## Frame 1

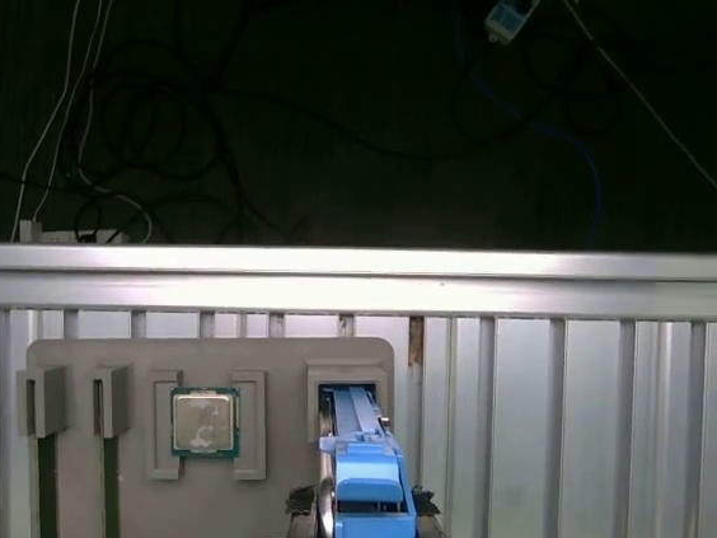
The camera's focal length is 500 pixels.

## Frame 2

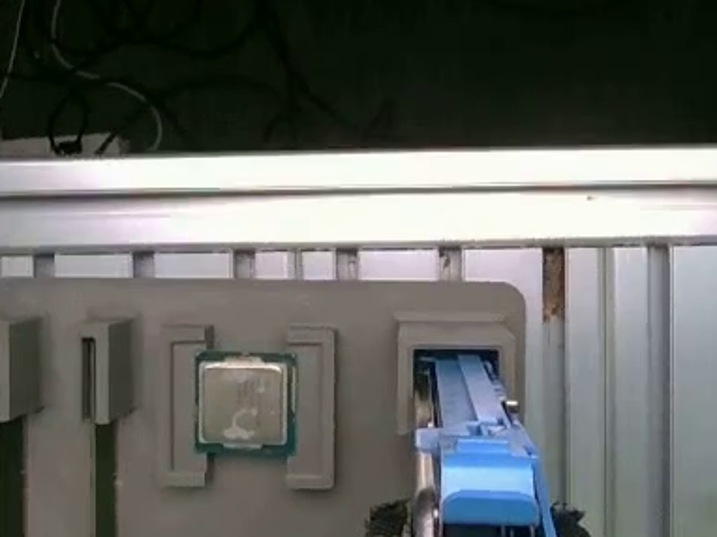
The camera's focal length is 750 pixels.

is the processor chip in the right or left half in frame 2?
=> left
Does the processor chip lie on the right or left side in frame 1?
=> left
